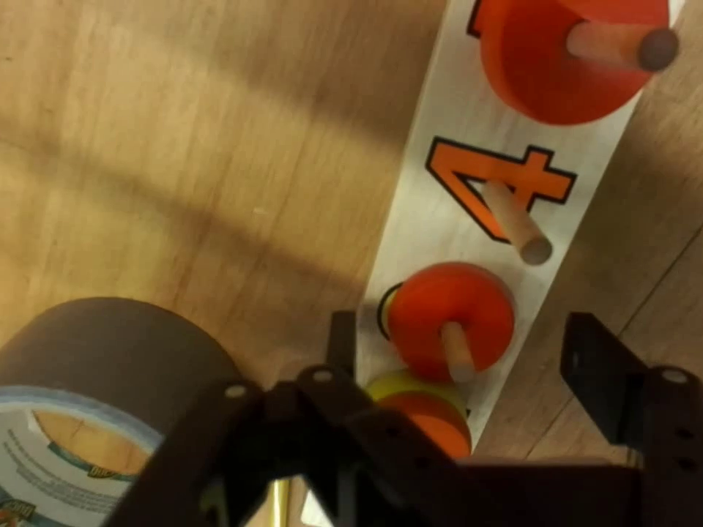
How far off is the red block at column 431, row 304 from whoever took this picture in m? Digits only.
0.170
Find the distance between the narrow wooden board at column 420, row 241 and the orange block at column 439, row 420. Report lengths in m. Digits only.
0.056
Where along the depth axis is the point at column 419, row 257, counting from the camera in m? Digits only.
0.171
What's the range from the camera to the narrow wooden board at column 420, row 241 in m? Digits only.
0.169
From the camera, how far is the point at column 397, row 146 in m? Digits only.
0.156
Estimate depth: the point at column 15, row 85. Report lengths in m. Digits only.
0.154
